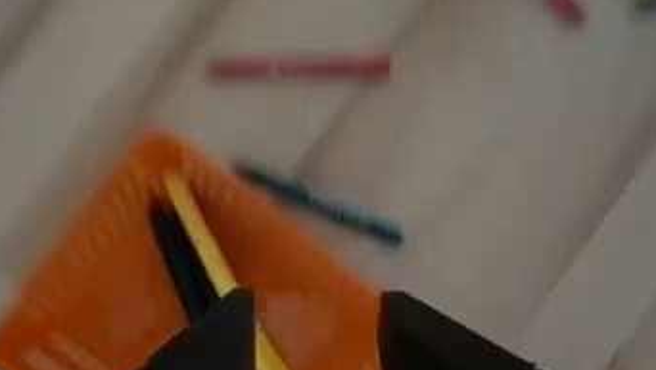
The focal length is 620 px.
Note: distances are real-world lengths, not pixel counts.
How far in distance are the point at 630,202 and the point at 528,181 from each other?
0.05 meters

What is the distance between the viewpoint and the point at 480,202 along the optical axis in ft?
1.03

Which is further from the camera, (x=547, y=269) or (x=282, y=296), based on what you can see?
(x=547, y=269)

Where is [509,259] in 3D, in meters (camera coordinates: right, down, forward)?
(0.089, 0.037, 0.316)

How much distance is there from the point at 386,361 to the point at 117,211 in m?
0.18

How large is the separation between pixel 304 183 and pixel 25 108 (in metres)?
0.14

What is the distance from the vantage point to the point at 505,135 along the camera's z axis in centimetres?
31.8

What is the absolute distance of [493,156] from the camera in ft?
1.04

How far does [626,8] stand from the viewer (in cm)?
33.2

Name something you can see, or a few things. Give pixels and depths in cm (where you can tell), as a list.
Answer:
- red crayon [300, 66]: 30.2 cm
- dark pen [321, 204]: 29.8 cm
- yellow stick [225, 284]
- black stick [181, 259]: 27.8 cm

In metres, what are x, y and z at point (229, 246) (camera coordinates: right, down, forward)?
(-0.047, 0.029, 0.289)

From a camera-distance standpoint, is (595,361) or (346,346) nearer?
(346,346)

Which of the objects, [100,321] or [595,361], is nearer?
[100,321]

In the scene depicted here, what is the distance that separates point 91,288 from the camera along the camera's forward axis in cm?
26.8

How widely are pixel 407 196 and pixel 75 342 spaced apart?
0.17 meters

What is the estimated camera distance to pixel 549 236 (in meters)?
0.32

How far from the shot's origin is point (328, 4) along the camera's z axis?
0.31 m

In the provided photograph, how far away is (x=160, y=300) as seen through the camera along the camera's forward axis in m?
0.28
